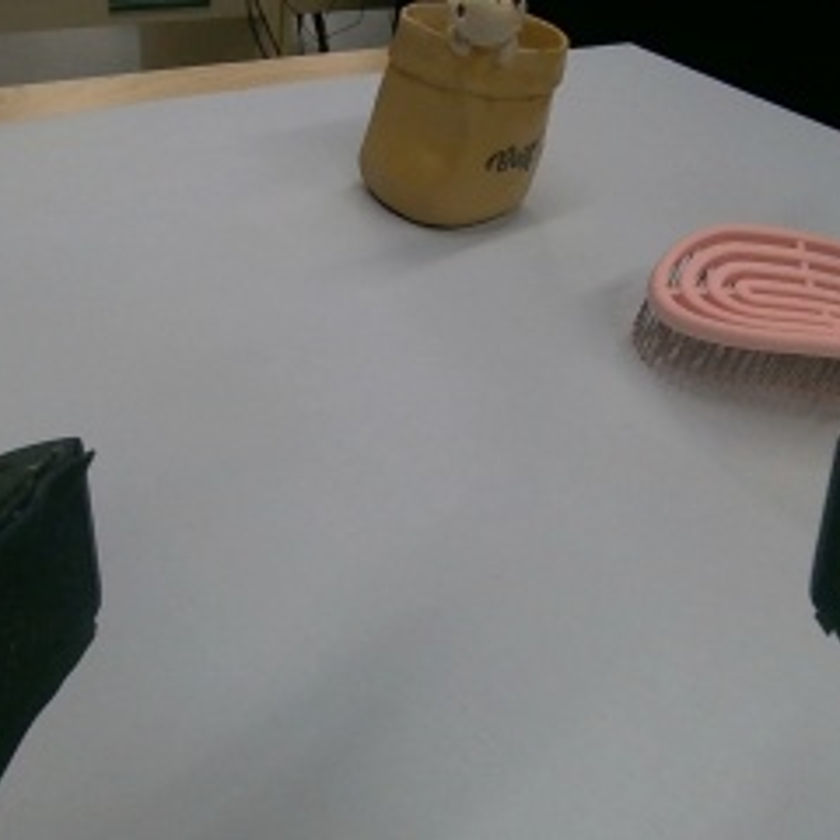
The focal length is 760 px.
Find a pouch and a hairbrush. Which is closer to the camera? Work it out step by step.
Pouch: pixel (463, 134), depth ≈ 31.4 cm
Hairbrush: pixel (803, 316), depth ≈ 27.5 cm
Depths: 27.5 < 31.4
Answer: hairbrush
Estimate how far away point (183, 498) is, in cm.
20.4
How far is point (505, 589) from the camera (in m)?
0.198
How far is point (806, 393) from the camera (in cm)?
29.0
